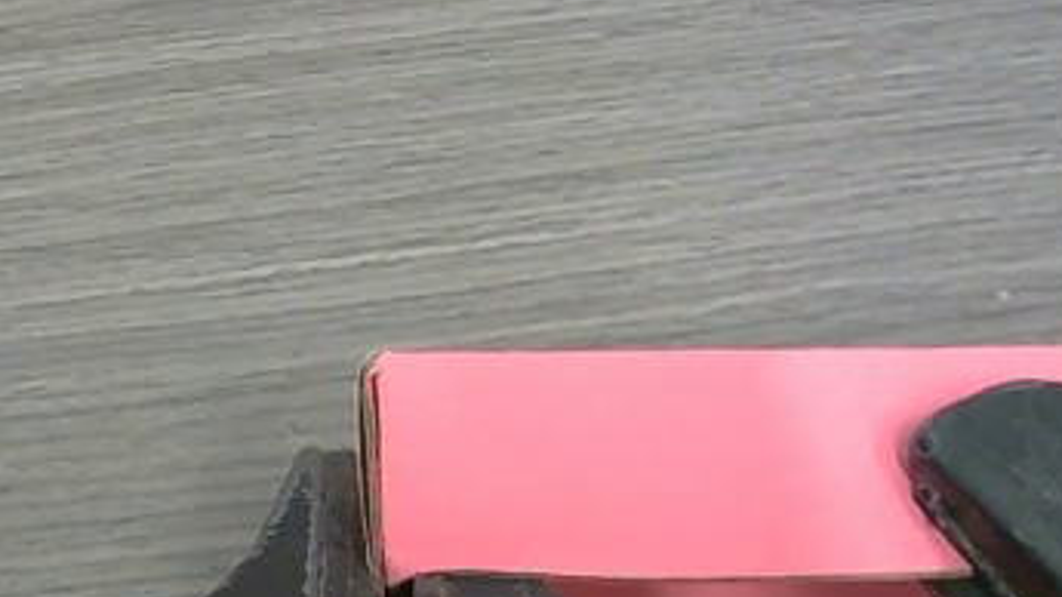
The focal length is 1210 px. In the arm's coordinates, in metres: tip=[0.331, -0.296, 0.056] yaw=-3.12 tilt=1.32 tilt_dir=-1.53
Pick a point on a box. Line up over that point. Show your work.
Box: pixel (663, 460)
Spot straight below the gripper: (391, 498)
Error right in the picture ≈ 0.027 m
Error up in the picture ≈ -0.009 m (as if seen from straight overhead; perspective puts the point's pixel above the landing spot)
Picture right, in the arm's axes = (cos(yaw), sin(yaw)) = (cos(-3.12), sin(-3.12)) = (-1.000, -0.022)
Picture up, in the arm's axes = (-sin(yaw), cos(yaw)) = (0.022, -1.000)
Move = error right × picture right + error up × picture up = 0.027 × (-1.000, -0.022) + (-0.009) × (0.022, -1.000) = (-0.027, 0.008) m
Goal = tip + move = (0.331, -0.296) + (-0.027, 0.008) = (0.304, -0.288) m
Distance to move = √((-0.027)² + 0.008²) = 0.028 m
Lined up already (within 0.02 m)? 0.028 ≥ 0.02, so no
